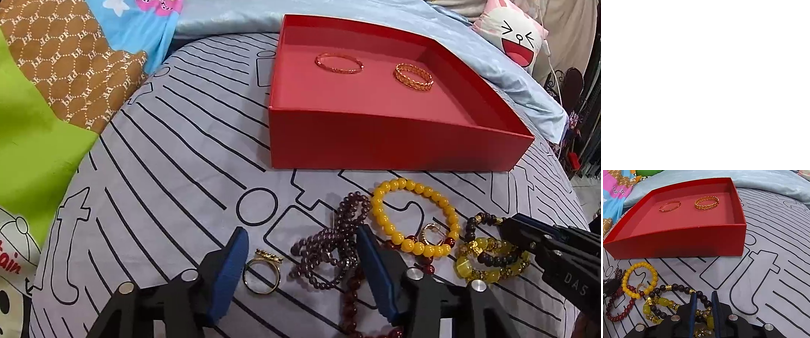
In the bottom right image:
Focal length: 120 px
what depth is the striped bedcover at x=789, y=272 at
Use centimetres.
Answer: 12.5 centimetres.
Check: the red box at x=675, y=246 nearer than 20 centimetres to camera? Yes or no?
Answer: Yes
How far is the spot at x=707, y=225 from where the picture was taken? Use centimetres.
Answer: Somewhere near 11.6 centimetres.
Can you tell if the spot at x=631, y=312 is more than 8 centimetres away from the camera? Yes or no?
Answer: Yes
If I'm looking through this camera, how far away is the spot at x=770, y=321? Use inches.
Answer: Depth: 3.7 inches.
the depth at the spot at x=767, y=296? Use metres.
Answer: 0.112 metres or so.
